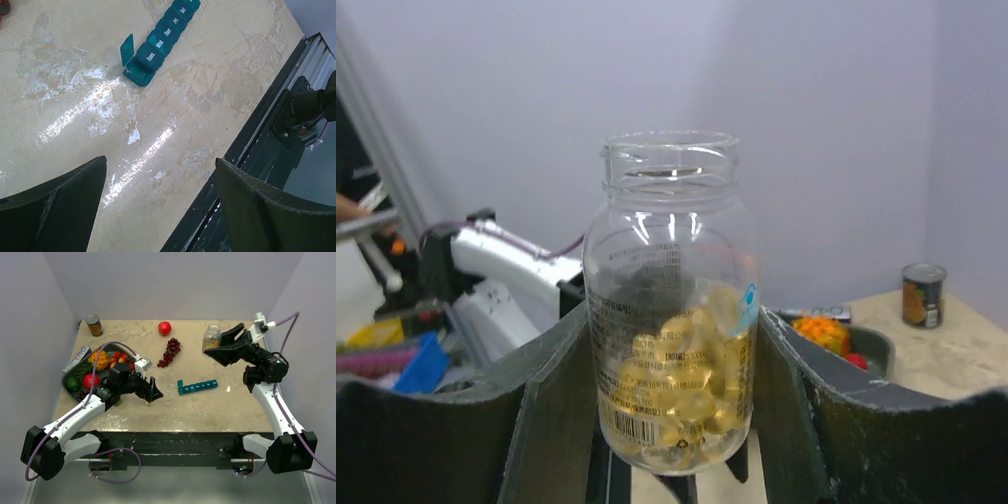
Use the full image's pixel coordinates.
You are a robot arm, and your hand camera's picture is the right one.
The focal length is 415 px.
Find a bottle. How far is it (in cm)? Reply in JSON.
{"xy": [672, 357], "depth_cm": 10.5}
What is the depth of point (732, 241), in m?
0.103
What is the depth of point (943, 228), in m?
0.862
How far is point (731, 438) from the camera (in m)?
0.122
